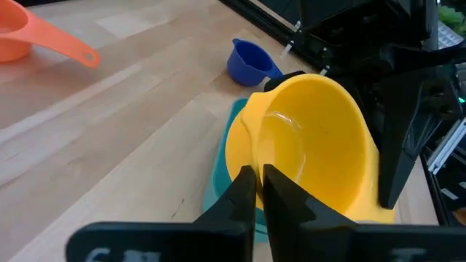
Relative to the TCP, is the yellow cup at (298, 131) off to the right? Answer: yes
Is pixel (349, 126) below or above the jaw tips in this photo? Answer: Pixel (349, 126) appears above the jaw tips in the photo.
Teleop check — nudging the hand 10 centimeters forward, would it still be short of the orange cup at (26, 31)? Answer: yes
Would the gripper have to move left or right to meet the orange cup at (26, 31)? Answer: Relative to the end effector, the orange cup at (26, 31) falls on the left.
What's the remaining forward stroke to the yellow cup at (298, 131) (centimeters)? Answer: The forward offset of the yellow cup at (298, 131) from the gripper's fingertips along the tool axis is 4.7 centimeters.
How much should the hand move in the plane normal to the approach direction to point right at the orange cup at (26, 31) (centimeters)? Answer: Aligning the claw with the orange cup at (26, 31) in the gripper's own frame takes 21.2 centimeters to the left and 7.1 centimeters up.
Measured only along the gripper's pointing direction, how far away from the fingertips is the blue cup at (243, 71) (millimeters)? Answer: Projected onto the approach axis, the distance from the fingertips to the blue cup at (243, 71) comes to 275 millimeters.
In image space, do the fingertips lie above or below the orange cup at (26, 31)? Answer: In the picture, the fingertips are below the orange cup at (26, 31).
